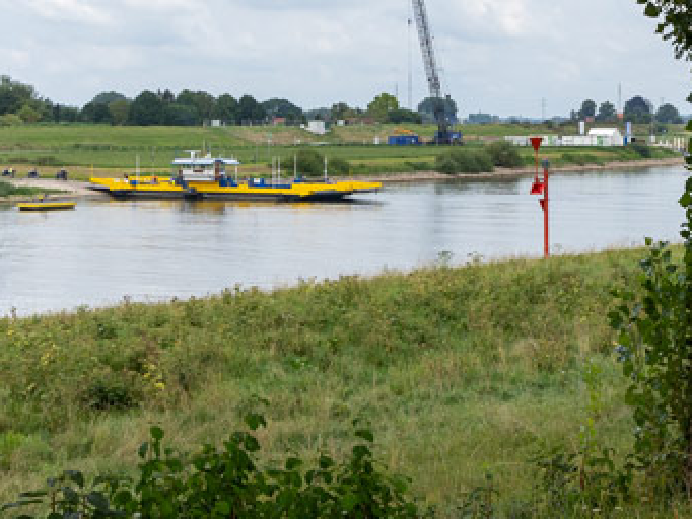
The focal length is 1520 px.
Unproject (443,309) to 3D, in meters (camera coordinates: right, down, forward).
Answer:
(1.50, 0.77, 23.31)

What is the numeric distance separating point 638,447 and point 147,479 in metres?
3.03

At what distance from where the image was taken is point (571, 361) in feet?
61.5

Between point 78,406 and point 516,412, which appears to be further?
point 78,406

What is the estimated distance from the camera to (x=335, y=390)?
17.8m

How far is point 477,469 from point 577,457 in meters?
2.79

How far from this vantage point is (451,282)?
26558 millimetres

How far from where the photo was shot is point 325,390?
17831mm

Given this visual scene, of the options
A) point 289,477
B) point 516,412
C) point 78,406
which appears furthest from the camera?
point 78,406

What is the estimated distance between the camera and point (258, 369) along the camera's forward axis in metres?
19.6

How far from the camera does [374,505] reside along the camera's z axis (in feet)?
24.0

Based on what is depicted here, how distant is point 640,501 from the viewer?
299 inches

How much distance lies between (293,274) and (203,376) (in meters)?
29.9

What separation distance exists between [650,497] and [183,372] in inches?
468

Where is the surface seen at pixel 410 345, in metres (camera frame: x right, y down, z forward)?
(0.91, 1.20, 21.04)

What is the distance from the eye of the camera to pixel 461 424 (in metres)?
14.5

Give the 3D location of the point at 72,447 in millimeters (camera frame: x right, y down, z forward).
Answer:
(-2721, 1872, 15199)

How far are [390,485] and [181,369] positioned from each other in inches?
452

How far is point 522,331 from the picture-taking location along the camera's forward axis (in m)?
21.5

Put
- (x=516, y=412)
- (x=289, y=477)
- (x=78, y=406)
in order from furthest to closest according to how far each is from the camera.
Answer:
1. (x=78, y=406)
2. (x=516, y=412)
3. (x=289, y=477)

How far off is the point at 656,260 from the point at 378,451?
212 inches
